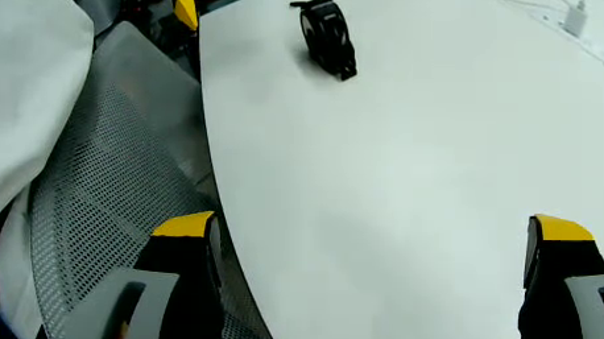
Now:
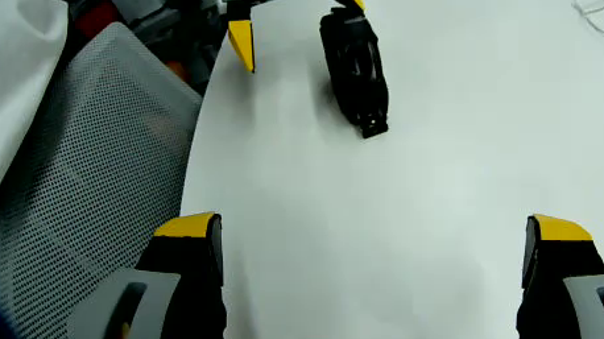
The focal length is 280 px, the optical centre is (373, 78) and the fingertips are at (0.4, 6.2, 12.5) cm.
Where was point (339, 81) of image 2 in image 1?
[322, 46]
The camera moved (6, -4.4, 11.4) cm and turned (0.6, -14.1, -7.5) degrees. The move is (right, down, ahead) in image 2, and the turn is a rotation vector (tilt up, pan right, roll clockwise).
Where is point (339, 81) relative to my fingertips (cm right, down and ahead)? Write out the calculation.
Match in image 1: (322, 46)
Lens distortion: small
Without the rotation = (322, 46) rotated by (-0.6, 14.1, 7.5) degrees = (396, 48)
Disparity in x = 396 − 339 = 57 px
Pixels from centre = 396 − 373 = 23 px
Depth = (focal length × move right − pixels from centre × move ahead) ÷ disparity = (280 × 6 − 23 × 11.4) ÷ 57 = (1680 − 262.2) ÷ 57 = 1417.8 ÷ 57 = 24.9 cm
Right of the camera = (x − centre x) × depth ÷ focal length = (339 − 373) × 24.9 ÷ 280 = -3.0 cm
Down from the camera = (y − centre y) × depth ÷ focal length = (81 − 78) × 24.9 ÷ 280 = 0.3 cm
From the fingertips = (right, down, depth) − fingertips = (-3.0, 0.3, 24.9) − (0.4, 6.2, 12.5) = (-3.4, -5.9, 12.4) cm
Would closing now pinch that exact spot? no
